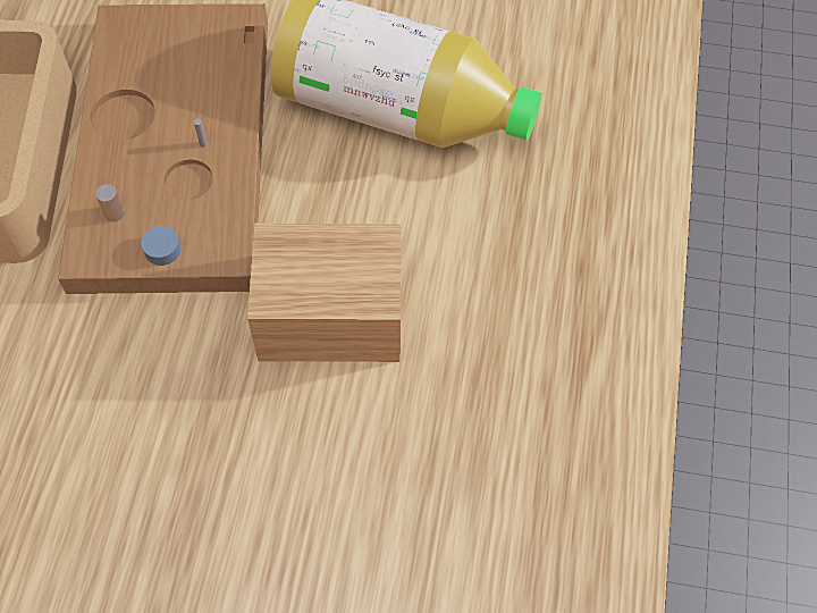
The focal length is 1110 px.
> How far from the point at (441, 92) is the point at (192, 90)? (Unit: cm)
16.4 centimetres.
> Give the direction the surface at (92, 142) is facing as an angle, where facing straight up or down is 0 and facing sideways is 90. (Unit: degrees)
0 degrees.
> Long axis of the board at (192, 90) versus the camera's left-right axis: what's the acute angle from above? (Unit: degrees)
89 degrees.
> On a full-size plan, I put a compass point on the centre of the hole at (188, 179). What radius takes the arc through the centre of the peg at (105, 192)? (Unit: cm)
4.8 centimetres.
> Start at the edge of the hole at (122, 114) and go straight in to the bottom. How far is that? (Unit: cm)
0.6 centimetres.
